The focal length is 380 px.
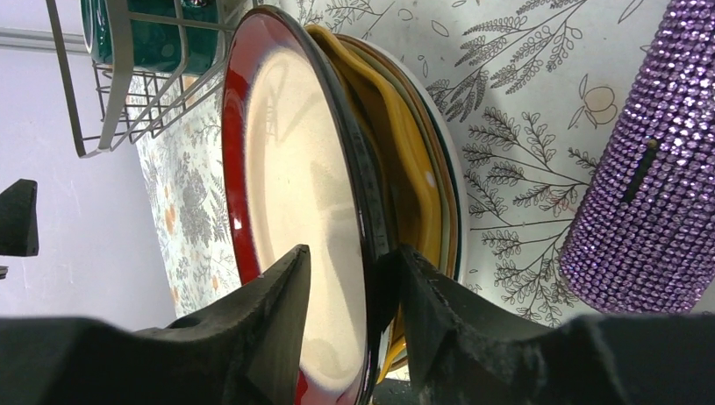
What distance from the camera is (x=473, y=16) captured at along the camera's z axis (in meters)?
0.168

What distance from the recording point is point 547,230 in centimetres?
15.7

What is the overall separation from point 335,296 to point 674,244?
0.129 m

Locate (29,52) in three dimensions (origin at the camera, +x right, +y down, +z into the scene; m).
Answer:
(-0.682, -0.312, 0.778)

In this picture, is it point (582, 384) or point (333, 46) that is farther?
point (333, 46)

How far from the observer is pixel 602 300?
112 mm

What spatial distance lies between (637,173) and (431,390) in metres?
0.078

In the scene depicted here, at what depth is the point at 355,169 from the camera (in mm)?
115

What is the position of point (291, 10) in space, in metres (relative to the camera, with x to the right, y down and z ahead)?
(-0.048, -0.138, 0.273)

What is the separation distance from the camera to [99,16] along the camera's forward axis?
0.873ft

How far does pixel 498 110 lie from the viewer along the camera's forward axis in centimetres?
16.5

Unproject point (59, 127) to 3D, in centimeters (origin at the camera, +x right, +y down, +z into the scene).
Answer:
(-61.9, -15.6, 77.5)

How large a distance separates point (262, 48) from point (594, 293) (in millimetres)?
179

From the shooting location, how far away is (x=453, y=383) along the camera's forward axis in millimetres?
67

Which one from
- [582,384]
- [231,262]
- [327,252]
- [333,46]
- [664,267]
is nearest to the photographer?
[582,384]

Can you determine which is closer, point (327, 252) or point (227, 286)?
point (327, 252)

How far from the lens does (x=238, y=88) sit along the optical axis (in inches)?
9.15

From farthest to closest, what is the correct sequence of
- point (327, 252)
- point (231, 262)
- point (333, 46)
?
point (231, 262), point (327, 252), point (333, 46)

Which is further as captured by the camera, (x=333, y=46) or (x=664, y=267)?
(x=333, y=46)

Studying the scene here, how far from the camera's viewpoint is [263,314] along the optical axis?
8.2cm

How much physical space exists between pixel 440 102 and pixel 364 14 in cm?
7.6

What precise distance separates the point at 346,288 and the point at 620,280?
4.08 inches

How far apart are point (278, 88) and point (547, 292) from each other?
16.1cm
